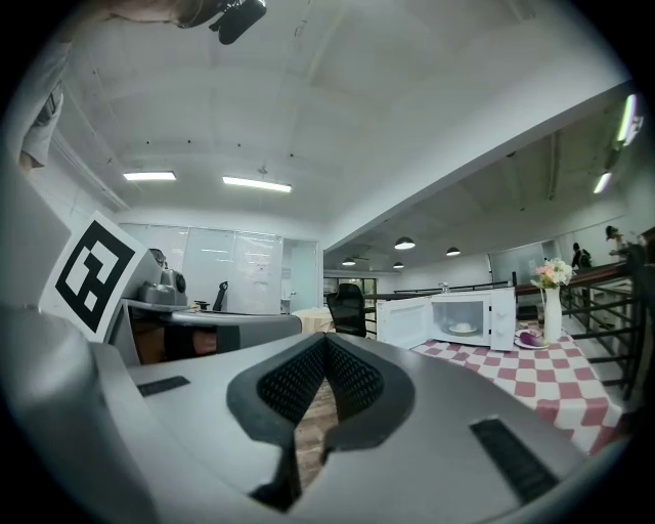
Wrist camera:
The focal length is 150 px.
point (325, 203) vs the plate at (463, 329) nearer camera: The plate at (463, 329)
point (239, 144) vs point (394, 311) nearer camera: Point (394, 311)
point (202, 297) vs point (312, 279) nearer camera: Point (202, 297)
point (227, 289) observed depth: 9.6 feet
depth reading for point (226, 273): 9.8 feet
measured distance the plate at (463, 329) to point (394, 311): 1.4 feet
